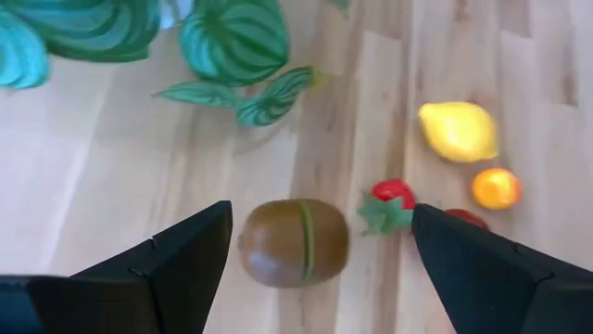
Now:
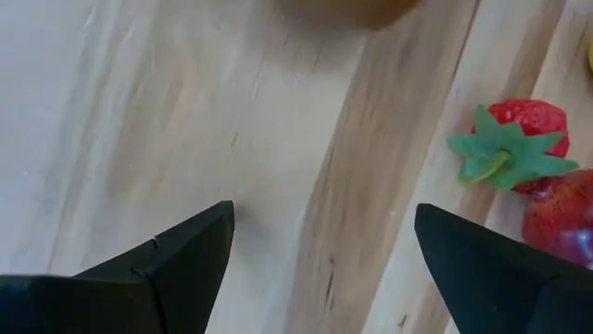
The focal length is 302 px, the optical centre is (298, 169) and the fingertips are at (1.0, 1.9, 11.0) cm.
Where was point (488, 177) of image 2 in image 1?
[381, 228]
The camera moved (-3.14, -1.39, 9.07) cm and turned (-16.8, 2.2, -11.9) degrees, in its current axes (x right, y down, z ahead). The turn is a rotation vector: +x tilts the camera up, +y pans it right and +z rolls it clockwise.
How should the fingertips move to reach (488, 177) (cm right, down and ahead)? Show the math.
In image 1: (381, 228)
Lens distortion: small
With the camera's turn undone = (381, 228) rotated by (16.8, -2.2, 11.9) degrees = (363, 153)
Parallax in x = 363 - 488 = -125 px
Pixels from centre = 363 - 298 = 65 px
Depth = (focal length × move right - pixels from centre × move ahead) / parallax = (302 × (-3.14) - 65 × 9.07) / (-125) = (-948.28 - 589.55) / (-125) = -1537.83 / (-125) = 12.3 cm
Right of the camera ≈ 7.9 cm
Down from the camera ≈ 0.3 cm
Offset = (right, down, depth) - fingertips = (7.9, 0.3, 12.3) - (1.0, 1.9, 11.0) = (6.9, -1.6, 1.3) cm
Between the fingers? no
